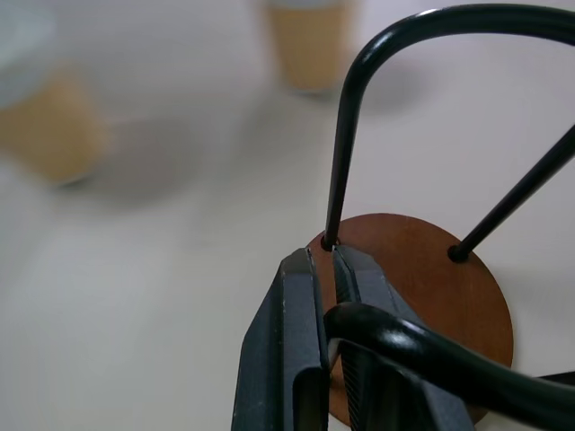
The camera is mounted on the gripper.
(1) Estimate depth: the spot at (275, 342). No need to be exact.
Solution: 0.06 m
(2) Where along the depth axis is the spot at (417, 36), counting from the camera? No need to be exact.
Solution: 0.07 m
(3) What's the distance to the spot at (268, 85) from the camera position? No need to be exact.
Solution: 0.26 m
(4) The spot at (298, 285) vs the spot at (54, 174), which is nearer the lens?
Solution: The spot at (298, 285)
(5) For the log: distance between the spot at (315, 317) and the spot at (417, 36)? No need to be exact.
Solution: 0.06 m
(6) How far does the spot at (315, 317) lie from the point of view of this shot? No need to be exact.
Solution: 0.07 m
